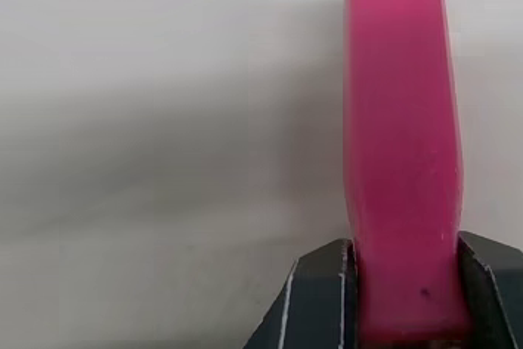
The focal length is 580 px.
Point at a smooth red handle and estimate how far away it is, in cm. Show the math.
Position in the image: (404, 147)
Opposite edges: (346, 151), (458, 145)
Size in pixels = sqrt((458 - 346)**2 + (151 - 145)**2) = 112 px
Actual size ~ 1.9 cm
Distance from the camera = focal length * actual size / size in pixels = 580 * 1.9 / 112 = 9.8 cm
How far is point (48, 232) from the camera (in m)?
0.111
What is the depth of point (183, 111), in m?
0.126
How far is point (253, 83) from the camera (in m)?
0.130
